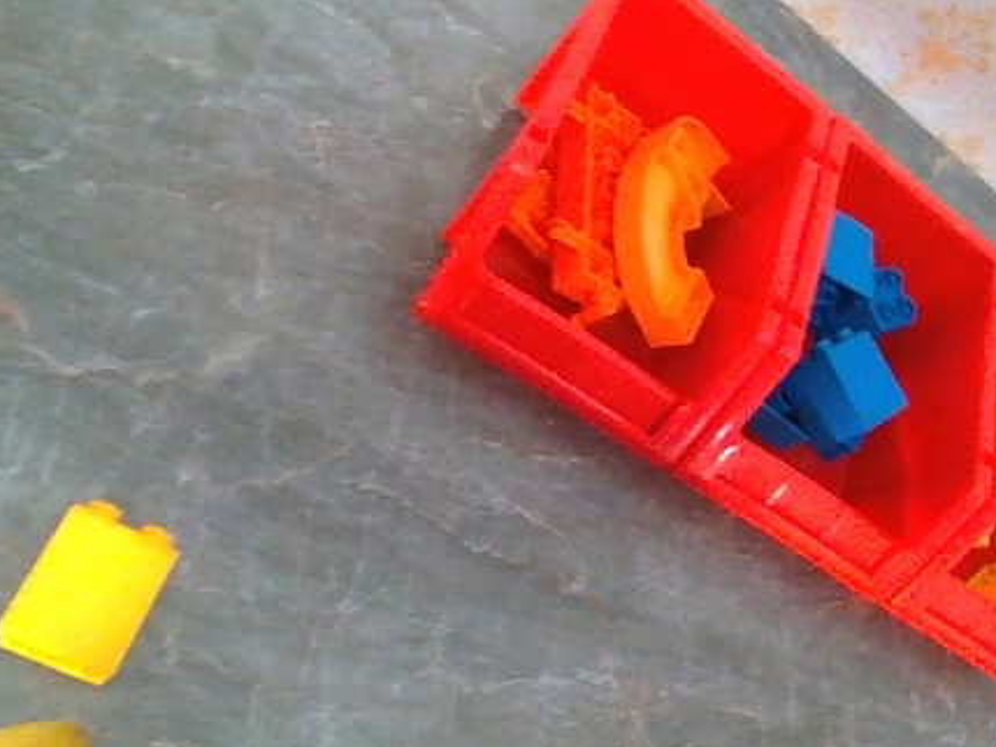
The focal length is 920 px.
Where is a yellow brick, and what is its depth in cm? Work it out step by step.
Pixel: (87, 592)
Endpoints: (46, 667), (125, 522)
Size in the image = sqrt((125 - 46)^2 + (667 - 522)^2) = 165 px
Physical size: about 4.3 cm
Depth = focal length * physical size / size in the image = 920 * 4.3 / 165 = 24.0 cm
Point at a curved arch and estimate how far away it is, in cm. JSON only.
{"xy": [665, 219], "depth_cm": 36.2}
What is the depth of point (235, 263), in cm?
33.3
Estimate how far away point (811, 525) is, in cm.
38.2
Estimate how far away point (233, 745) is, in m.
0.28
